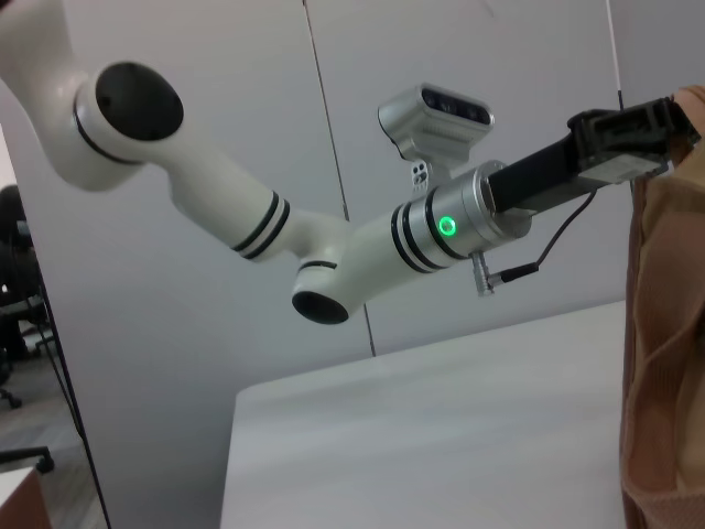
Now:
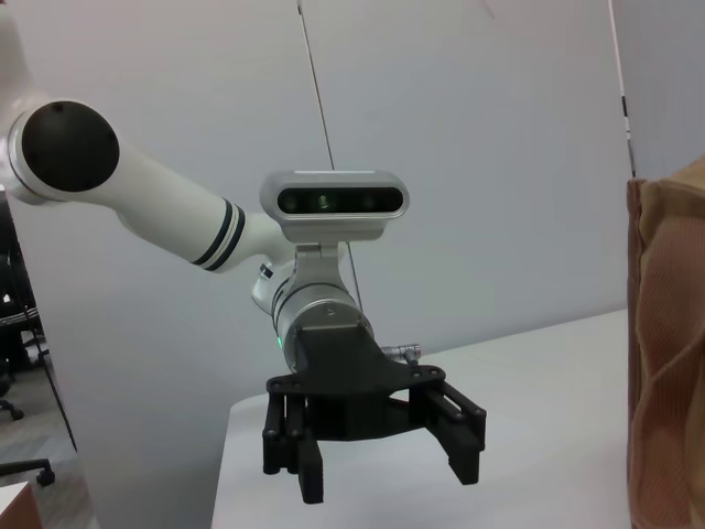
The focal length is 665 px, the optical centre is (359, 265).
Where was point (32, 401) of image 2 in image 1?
[30, 390]
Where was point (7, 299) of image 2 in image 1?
[5, 289]
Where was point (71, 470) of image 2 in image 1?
[70, 457]
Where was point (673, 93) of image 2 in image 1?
[669, 90]
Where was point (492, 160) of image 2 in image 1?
[492, 154]
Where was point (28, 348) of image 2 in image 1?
[25, 338]
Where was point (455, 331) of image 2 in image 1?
[454, 321]
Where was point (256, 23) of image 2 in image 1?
[261, 18]
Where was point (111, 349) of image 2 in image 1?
[119, 337]
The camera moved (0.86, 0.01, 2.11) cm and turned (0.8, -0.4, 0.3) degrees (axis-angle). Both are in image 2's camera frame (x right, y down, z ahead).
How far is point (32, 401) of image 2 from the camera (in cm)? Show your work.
Same point in image 1: (30, 390)
Lens distortion: small
With the camera's turn undone = (30, 390) rotated by (-0.8, 0.4, -0.3) degrees = (36, 401)
Disparity in x = 36 - 32 = 4 px, too small to triangulate
Depth ≈ 367.0 cm
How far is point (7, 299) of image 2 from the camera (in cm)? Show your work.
Same point in image 1: (5, 289)
Lens distortion: small
With the camera's turn undone = (5, 289) rotated by (-0.8, 0.4, -0.3) degrees = (11, 300)
Disparity in x = 11 - 7 = 4 px, too small to triangulate
Depth ≈ 388.5 cm
